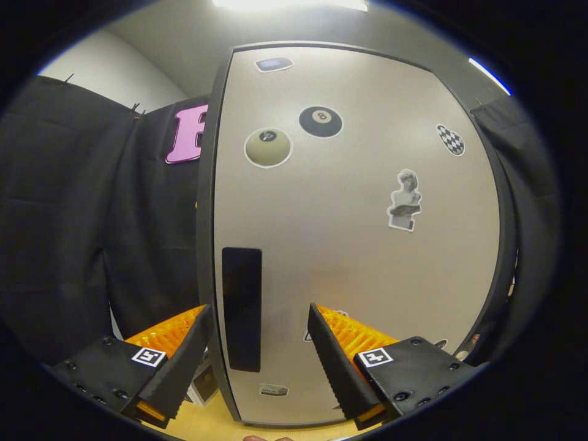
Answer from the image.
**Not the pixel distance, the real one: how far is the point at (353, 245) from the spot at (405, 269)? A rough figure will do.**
63 mm

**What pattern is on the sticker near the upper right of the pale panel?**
A black and white checkered pattern

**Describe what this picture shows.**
A gripper with two orange-padded fingers faces a large pale panel with a dark frame and several stickers on it, with black curtains on both sides.

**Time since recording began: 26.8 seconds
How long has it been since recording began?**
It has been 26.8 seconds since recording began.

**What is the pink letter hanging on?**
A black curtain

